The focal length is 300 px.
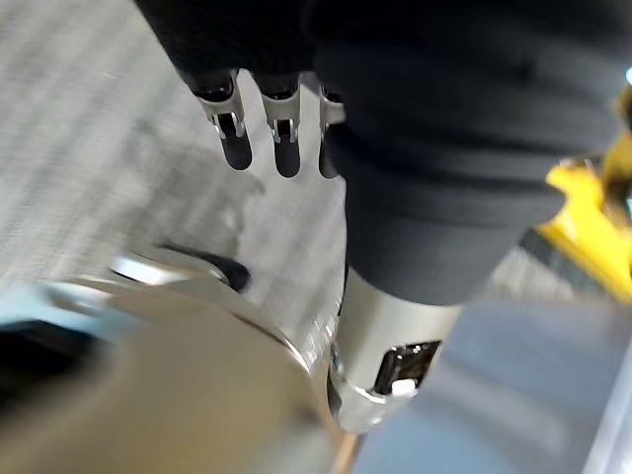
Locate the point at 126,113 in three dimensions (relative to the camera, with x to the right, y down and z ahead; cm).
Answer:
(-33.4, -22.5, 50.9)

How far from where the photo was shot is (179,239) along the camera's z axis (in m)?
0.529

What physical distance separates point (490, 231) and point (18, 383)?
19.7cm

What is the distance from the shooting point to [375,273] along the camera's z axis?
0.077m

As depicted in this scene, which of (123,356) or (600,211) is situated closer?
(123,356)

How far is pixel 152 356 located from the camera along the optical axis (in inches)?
6.84

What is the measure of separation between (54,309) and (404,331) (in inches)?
7.88

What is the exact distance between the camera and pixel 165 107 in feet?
1.735

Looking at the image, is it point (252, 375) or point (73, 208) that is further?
point (73, 208)

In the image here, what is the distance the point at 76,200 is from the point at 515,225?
610mm

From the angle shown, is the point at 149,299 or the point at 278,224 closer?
the point at 149,299

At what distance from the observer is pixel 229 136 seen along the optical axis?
15.8 centimetres

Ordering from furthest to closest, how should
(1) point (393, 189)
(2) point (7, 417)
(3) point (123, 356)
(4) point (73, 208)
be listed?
(4) point (73, 208) → (3) point (123, 356) → (2) point (7, 417) → (1) point (393, 189)

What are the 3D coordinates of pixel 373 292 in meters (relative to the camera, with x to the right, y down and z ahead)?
(0.013, 0.013, 0.080)

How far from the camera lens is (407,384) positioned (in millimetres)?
99

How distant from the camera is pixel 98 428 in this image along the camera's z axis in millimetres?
133

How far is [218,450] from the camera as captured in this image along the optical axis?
15.1 cm

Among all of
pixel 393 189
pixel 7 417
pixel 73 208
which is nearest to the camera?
pixel 393 189

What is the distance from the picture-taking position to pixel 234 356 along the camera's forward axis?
0.199 meters

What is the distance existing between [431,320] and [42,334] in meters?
0.197

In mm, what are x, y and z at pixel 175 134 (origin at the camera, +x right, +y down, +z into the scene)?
(-265, -198, 534)

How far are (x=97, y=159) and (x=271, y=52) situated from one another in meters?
0.556

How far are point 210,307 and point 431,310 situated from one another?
19.8 centimetres
